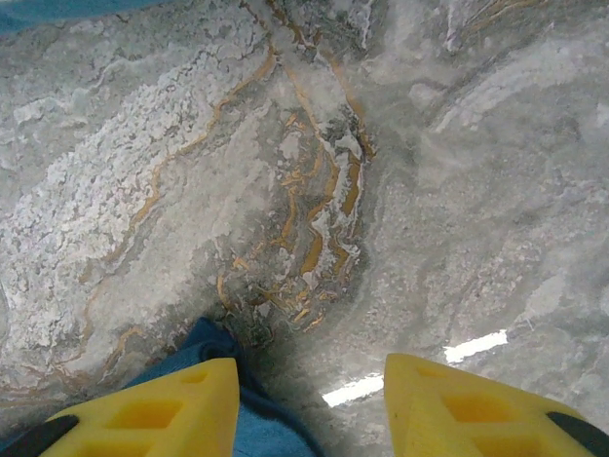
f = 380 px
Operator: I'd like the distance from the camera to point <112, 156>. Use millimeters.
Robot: 126 millimeters.
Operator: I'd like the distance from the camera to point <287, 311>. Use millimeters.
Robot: 130 millimeters.
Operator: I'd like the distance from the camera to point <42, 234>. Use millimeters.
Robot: 138 millimeters.
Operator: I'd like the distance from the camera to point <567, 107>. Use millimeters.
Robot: 102 millimeters.
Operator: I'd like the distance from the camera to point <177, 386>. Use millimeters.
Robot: 75 millimeters.
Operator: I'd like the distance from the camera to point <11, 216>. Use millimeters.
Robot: 138 millimeters.
